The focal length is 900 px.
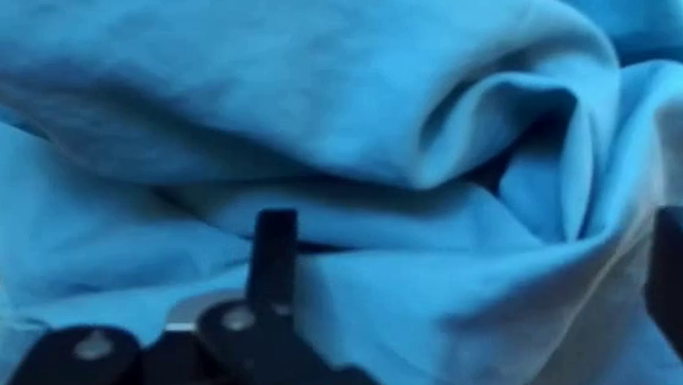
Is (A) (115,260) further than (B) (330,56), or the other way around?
(A) (115,260)

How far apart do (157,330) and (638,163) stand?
97mm

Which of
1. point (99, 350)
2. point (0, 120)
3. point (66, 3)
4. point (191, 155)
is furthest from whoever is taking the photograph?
point (0, 120)

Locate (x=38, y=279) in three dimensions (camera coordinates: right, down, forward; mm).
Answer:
(-69, 20, 205)

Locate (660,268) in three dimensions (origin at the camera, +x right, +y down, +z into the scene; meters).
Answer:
(0.058, 0.014, 0.165)

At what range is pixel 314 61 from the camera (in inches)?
5.90

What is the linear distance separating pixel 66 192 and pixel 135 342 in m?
0.099

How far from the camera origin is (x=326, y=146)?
15.6cm

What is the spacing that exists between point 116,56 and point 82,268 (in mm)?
71

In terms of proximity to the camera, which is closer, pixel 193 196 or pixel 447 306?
pixel 447 306

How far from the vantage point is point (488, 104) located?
0.531ft

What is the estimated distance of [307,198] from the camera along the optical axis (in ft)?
0.589

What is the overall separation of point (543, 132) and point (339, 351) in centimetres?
5.7

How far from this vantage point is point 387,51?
0.495 ft

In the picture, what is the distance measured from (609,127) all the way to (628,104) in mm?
12

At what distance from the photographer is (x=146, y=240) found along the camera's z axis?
0.197m

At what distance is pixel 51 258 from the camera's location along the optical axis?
20.4 centimetres

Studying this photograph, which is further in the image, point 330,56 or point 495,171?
point 495,171

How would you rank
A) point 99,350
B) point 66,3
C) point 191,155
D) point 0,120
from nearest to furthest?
1. point 99,350
2. point 66,3
3. point 191,155
4. point 0,120

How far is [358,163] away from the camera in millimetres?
157

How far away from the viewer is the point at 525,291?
0.161 meters

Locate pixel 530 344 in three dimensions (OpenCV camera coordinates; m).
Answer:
(0.035, 0.028, 0.170)
